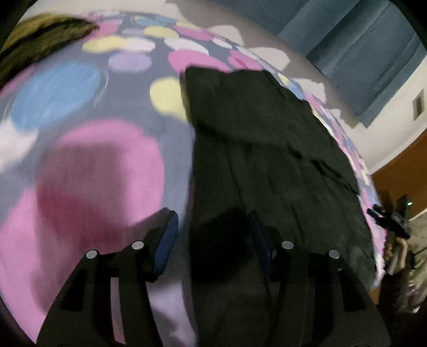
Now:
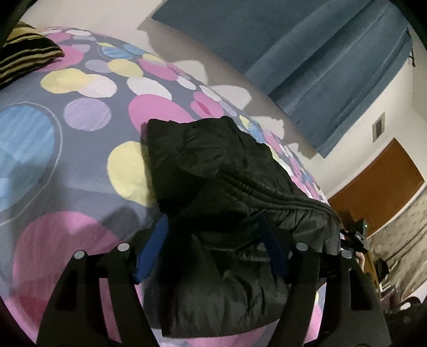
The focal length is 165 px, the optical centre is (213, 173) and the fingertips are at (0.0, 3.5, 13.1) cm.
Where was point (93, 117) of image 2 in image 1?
[135, 63]
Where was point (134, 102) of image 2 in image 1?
[173, 54]
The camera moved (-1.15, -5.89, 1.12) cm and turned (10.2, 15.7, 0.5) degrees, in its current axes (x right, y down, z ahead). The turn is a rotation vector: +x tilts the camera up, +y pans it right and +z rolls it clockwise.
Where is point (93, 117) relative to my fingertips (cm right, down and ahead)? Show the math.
In image 1: (135, 63)
Lens distortion: too large to triangulate
Depth by eye ~ 16.6 cm
Right of the camera ~ -16.0 cm
Down from the camera ~ -7.5 cm
Offset = (right, down, depth) - fingertips = (-16.0, -7.5, 16.6) - (0.0, 3.5, 13.1) = (-16.0, -11.0, 3.5) cm
Is that point where the fingertips would close? no
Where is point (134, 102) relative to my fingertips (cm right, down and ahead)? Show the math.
In image 1: (173, 54)
Lens distortion: too large to triangulate
Depth by eye ~ 24.4 cm
Right of the camera ~ -13.8 cm
Down from the camera ~ -12.3 cm
Offset = (right, down, depth) - fingertips = (-13.8, -12.3, 24.4) - (0.0, 3.5, 13.1) = (-13.8, -15.8, 11.3) cm
Is that point where the fingertips would close? no
